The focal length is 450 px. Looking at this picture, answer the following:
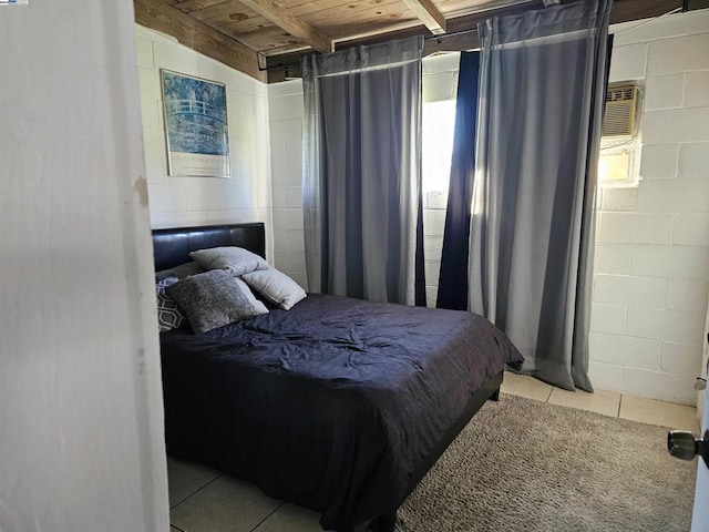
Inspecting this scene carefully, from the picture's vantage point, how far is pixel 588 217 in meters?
2.83

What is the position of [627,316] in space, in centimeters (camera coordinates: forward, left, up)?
(291, -176, -32)

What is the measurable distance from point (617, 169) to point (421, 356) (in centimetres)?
187

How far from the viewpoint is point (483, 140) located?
3.10 meters

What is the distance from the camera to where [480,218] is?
10.4ft

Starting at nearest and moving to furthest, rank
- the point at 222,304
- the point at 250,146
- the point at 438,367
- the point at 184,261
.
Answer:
the point at 438,367
the point at 222,304
the point at 184,261
the point at 250,146

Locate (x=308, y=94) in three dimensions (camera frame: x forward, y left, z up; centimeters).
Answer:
(377, 38, 143)

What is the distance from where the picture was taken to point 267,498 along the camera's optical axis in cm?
197

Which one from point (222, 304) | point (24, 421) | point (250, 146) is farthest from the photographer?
point (250, 146)

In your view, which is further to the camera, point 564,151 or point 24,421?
point 564,151

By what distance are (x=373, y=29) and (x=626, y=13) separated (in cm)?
169

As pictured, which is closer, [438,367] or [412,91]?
[438,367]

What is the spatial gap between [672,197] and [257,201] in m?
3.11

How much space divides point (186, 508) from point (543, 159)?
2.78 m

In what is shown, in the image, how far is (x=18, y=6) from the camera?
1.23 ft

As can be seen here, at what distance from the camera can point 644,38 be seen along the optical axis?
106 inches

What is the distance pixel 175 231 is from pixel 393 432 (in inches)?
89.3

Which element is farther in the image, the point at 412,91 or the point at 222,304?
the point at 412,91

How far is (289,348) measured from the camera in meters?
2.20

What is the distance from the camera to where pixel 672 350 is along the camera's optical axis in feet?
9.18

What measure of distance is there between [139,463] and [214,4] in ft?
11.1

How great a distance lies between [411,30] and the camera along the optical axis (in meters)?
3.40

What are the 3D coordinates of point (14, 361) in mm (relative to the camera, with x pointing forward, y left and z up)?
(390, 293, -83)
